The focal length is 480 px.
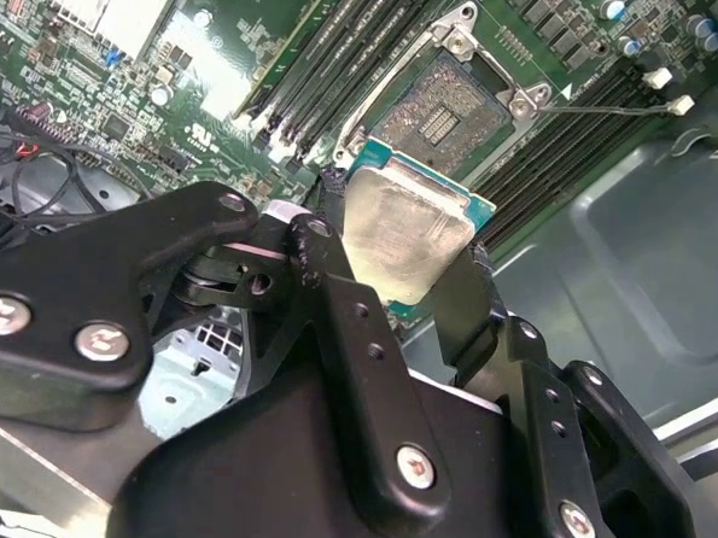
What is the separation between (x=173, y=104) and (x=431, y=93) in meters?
0.134

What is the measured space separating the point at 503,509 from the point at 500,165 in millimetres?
221

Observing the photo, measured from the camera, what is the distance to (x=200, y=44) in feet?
0.758

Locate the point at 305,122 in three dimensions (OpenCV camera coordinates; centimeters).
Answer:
(-2.8, -7.7, 25.0)

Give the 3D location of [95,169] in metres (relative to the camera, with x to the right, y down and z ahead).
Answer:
(-0.156, -0.059, 0.283)

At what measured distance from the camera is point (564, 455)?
0.079m

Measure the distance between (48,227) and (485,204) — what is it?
0.239 m

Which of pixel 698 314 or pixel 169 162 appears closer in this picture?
pixel 698 314

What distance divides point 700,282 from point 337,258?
0.167m

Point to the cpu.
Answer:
(406, 231)

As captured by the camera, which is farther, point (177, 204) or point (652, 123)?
point (652, 123)

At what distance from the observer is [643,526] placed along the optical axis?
87mm

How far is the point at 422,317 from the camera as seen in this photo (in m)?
0.331

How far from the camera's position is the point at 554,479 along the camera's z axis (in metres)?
0.072

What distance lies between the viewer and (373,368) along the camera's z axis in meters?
0.075

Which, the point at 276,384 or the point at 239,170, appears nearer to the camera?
the point at 276,384

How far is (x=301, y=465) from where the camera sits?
0.207 ft

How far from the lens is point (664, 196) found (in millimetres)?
231

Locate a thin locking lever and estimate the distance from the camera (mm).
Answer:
[609, 111], 241 mm
